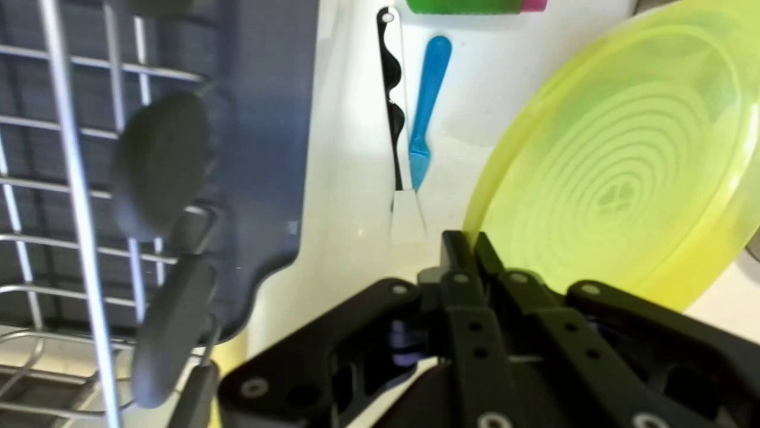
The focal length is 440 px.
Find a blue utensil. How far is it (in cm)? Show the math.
Position in the image: (433, 80)
Edges: (412, 181), (441, 35)
Apparent size = sqrt((441 - 412)^2 + (181 - 35)^2) = 149 px
True size: about 13.4 cm
Depth = focal length * true size / apparent size = 440 * 13.4 / 149 = 39.6 cm
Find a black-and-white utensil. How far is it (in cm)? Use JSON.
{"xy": [391, 71], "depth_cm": 38.9}
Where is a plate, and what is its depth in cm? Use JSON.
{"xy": [617, 157], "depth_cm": 18.3}
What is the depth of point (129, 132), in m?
0.113
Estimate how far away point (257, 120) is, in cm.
21.9
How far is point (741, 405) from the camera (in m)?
0.088
